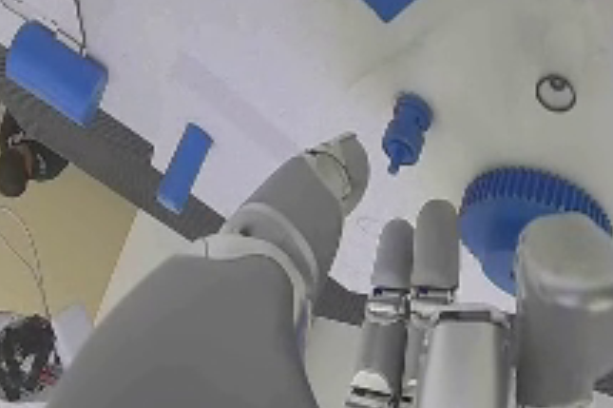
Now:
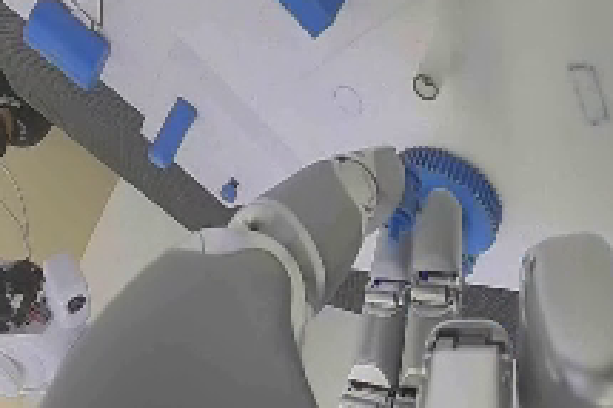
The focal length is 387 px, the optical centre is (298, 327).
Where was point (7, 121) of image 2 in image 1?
[26, 156]
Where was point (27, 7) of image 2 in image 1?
[8, 37]
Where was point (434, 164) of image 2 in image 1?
[546, 195]
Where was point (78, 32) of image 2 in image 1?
[66, 59]
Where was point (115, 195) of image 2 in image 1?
[138, 220]
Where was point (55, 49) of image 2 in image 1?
[42, 82]
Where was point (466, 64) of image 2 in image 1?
[603, 60]
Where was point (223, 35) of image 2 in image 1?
[240, 38]
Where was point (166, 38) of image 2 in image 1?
[168, 52]
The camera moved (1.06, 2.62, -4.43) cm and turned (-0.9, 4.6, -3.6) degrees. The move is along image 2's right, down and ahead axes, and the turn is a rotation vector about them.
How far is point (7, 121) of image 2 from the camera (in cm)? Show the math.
Match in image 1: (26, 156)
Lens distortion: too large to triangulate
Estimated depth ~ 144.9 cm
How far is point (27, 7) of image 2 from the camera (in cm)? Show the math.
Match in image 1: (8, 37)
Lens distortion: too large to triangulate
Estimated depth ~ 23.7 cm
